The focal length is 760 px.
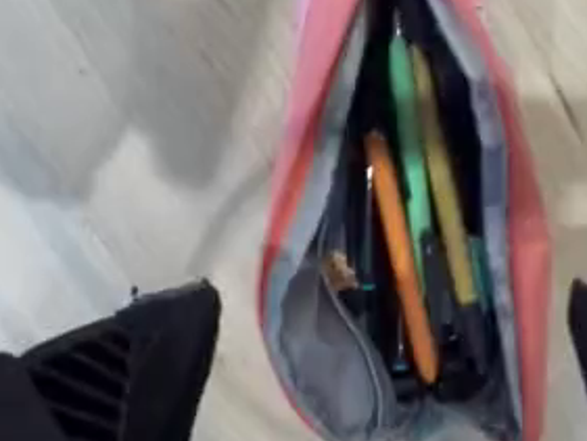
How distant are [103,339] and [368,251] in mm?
187

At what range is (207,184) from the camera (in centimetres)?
38.0

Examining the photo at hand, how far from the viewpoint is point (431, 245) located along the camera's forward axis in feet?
1.08

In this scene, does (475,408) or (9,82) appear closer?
(475,408)

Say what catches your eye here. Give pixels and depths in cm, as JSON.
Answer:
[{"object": "bag", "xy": [293, 201], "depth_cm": 27.8}]

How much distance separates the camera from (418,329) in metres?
0.33

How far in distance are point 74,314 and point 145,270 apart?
4.4cm

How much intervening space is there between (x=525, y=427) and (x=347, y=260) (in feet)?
0.34

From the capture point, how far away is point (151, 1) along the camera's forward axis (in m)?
0.37

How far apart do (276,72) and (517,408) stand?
18.8cm

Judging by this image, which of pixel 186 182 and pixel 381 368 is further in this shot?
pixel 186 182

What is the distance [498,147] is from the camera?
10.37 inches

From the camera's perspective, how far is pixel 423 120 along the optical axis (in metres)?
0.33

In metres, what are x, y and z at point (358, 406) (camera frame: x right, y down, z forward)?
(0.026, 0.074, 0.302)

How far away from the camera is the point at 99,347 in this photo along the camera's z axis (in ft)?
0.53

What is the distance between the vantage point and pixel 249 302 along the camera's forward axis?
0.39 meters

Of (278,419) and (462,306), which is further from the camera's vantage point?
(278,419)

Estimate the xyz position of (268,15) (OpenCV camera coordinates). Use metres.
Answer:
(-0.011, -0.095, 0.363)
